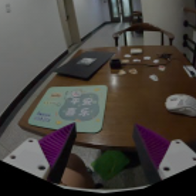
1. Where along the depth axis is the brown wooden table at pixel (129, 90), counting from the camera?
Roughly 17.2 inches
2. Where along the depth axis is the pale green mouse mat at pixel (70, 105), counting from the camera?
Roughly 16.6 inches
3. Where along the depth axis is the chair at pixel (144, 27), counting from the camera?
Roughly 48.4 inches
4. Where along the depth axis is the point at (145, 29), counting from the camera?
Roughly 48.6 inches
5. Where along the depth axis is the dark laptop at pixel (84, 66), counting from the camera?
Roughly 24.5 inches
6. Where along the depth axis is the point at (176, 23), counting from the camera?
Roughly 44.2 inches
